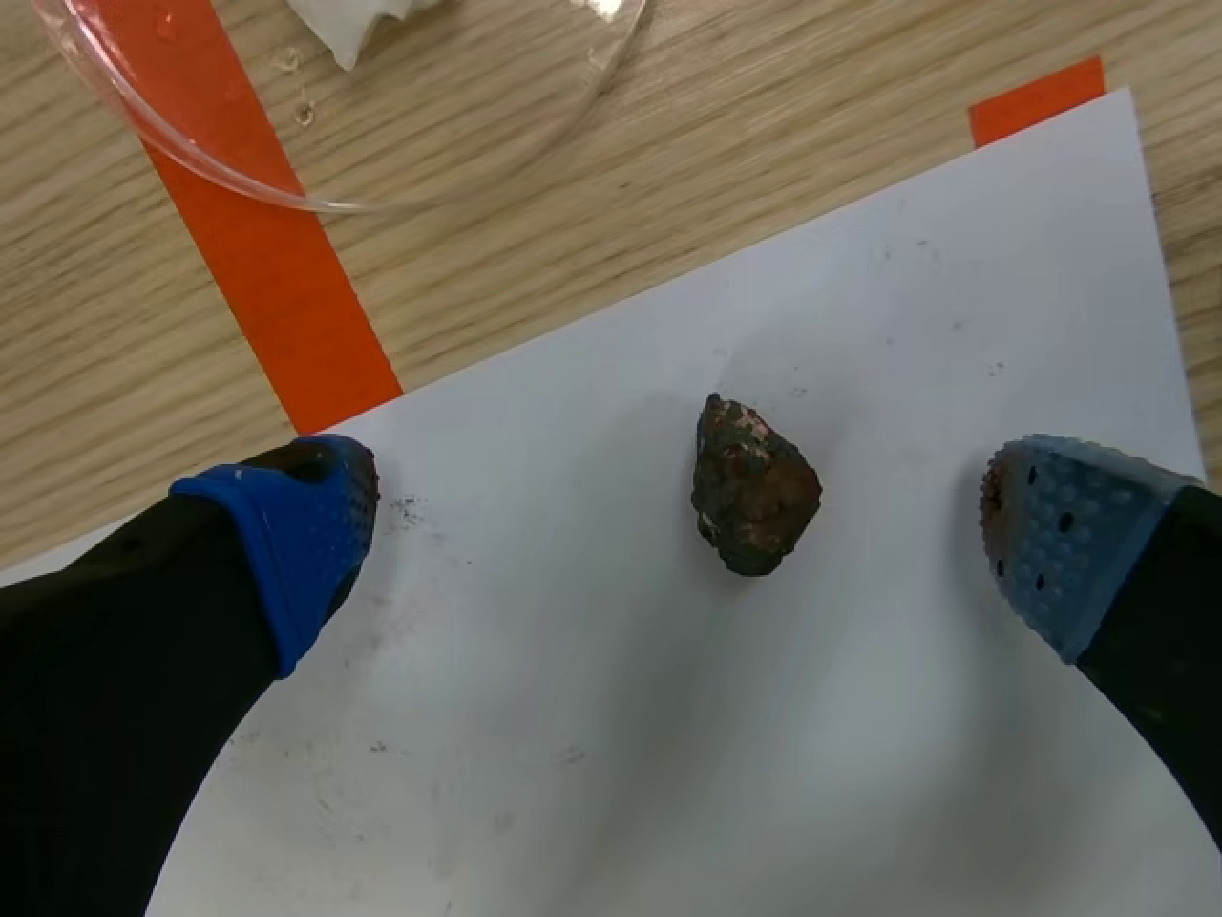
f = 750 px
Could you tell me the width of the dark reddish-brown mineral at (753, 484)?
2.0 centimeters
